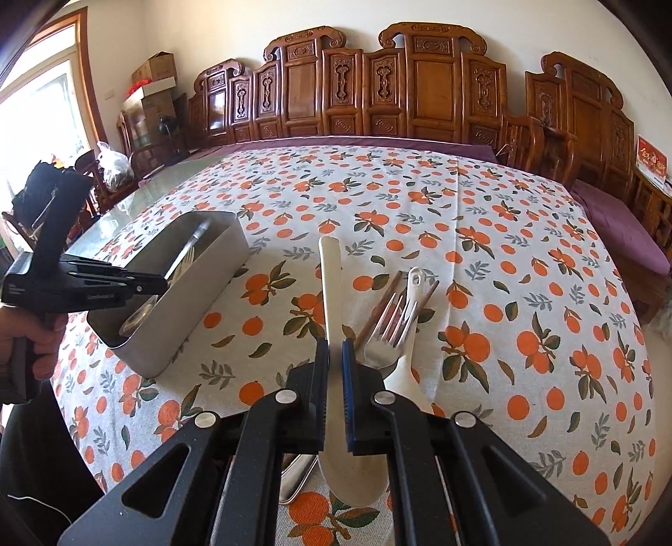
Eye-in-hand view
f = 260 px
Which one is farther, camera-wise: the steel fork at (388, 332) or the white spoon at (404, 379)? steel fork
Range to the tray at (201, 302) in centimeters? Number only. 24.0
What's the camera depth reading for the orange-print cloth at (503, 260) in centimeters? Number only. 25.8
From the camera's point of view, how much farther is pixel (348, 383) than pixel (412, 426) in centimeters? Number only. 2.4
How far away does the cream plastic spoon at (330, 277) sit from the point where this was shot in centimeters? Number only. 13.6
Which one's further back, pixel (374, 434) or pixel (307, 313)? pixel (307, 313)
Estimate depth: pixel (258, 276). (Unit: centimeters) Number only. 28.1
